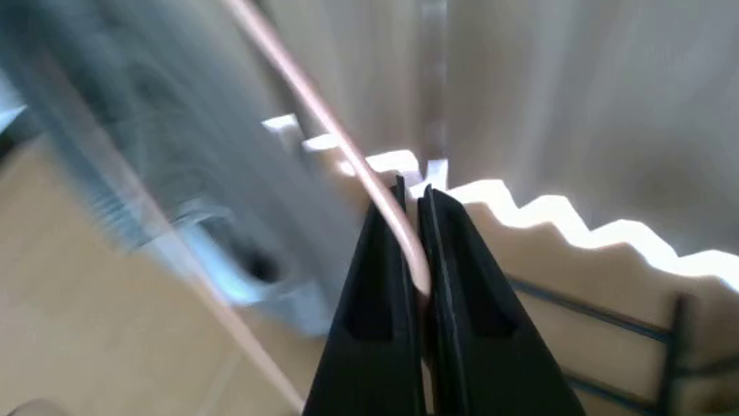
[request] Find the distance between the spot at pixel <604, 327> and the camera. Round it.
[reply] The camera is 92 cm from the spot at pixel <604, 327>.
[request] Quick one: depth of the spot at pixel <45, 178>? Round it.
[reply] It's about 135 cm away.
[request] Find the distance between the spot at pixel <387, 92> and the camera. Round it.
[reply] About 92 cm from the camera.
